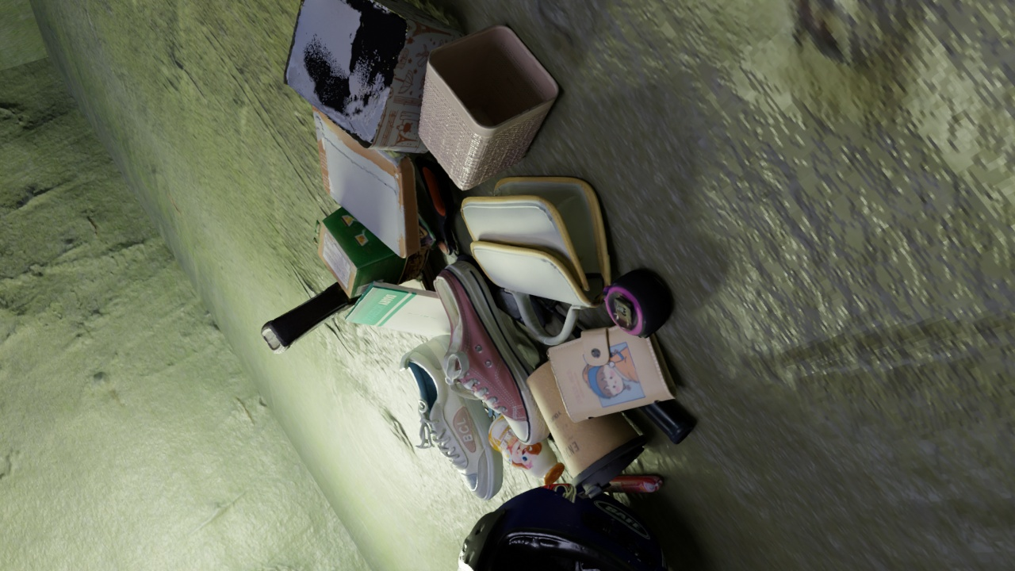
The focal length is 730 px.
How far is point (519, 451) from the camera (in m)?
0.923
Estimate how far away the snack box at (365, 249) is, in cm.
91.9
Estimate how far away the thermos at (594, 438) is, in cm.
78.4
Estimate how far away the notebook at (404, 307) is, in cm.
95.7
